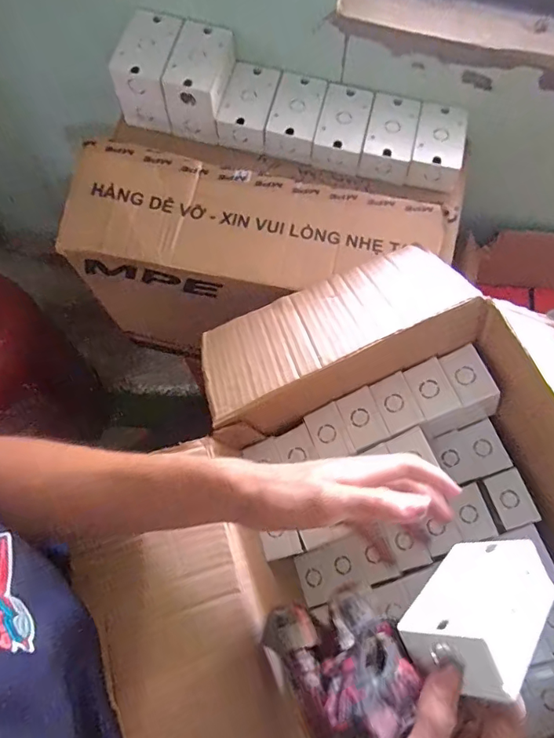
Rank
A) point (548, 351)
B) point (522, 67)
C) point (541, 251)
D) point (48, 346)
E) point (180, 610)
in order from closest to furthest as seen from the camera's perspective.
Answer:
point (180, 610), point (548, 351), point (522, 67), point (541, 251), point (48, 346)

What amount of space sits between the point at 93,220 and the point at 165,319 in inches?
10.46

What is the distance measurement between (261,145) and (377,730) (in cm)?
62.9

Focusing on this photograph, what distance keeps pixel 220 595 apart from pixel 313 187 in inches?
18.86

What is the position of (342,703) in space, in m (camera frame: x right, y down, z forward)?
(0.039, 0.200, 0.281)

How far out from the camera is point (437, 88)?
2.000ft

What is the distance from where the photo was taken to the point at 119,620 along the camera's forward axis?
39.8 cm

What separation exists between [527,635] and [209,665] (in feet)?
0.81

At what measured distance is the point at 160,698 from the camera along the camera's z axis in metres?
0.38

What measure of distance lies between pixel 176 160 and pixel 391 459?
18.33 inches

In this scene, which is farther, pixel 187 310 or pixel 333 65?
pixel 187 310

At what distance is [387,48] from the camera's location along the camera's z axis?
23.31 inches

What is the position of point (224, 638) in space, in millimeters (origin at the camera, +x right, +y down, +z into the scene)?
(-44, 225, 399)

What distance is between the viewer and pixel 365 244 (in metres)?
0.58

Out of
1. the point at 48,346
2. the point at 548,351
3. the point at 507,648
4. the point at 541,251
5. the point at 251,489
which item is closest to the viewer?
the point at 507,648

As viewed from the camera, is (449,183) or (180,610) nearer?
(180,610)

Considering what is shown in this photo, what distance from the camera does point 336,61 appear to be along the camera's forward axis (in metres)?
0.62

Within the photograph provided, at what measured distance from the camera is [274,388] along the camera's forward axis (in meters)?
0.46

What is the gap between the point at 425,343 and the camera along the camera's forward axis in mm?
491

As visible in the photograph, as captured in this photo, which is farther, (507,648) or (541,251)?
(541,251)

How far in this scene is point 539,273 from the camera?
84.4cm

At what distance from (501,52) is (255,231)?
36.0 cm

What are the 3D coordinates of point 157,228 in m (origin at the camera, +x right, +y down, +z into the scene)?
(-0.147, -0.174, 0.606)
